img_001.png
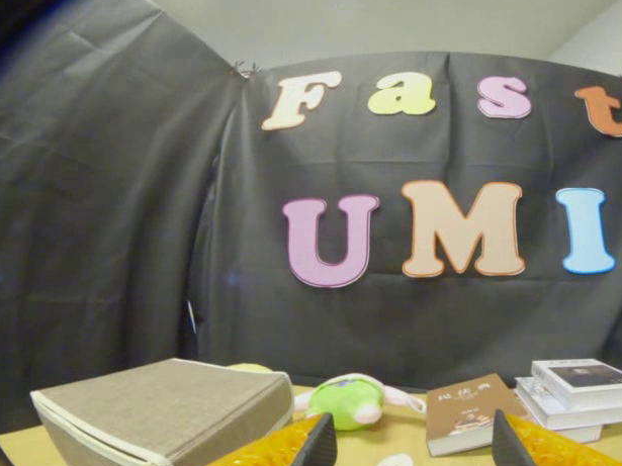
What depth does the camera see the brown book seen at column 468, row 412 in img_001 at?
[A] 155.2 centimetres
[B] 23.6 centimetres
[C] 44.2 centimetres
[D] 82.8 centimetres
C

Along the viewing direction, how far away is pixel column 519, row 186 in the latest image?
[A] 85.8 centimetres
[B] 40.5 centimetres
A

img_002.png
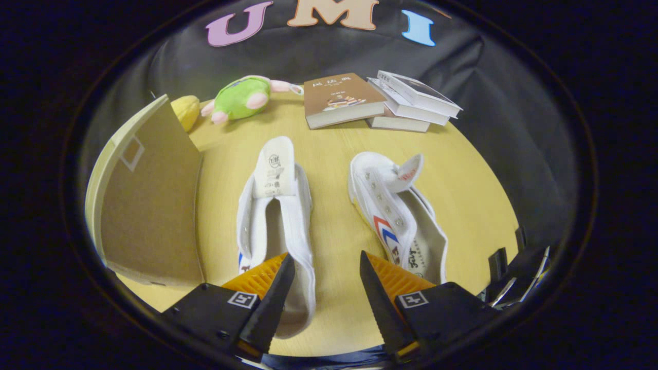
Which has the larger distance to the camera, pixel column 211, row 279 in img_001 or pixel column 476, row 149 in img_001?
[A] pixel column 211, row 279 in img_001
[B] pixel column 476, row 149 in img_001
A

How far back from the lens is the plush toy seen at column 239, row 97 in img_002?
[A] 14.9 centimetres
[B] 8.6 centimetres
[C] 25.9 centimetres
C

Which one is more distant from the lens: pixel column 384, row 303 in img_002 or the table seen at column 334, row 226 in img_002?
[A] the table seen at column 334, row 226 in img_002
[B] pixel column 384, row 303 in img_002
A

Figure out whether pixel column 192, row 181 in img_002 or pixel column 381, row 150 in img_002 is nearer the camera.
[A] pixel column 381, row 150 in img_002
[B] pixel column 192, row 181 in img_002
B

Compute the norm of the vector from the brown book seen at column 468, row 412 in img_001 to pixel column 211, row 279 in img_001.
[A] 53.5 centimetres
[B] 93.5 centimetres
B

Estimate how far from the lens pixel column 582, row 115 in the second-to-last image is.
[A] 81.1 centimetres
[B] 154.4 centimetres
A

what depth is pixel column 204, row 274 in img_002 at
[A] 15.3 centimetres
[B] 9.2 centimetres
A

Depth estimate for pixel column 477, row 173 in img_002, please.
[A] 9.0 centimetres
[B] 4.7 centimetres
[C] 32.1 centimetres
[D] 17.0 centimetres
C

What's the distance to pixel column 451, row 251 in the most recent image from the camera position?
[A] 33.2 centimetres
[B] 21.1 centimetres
B

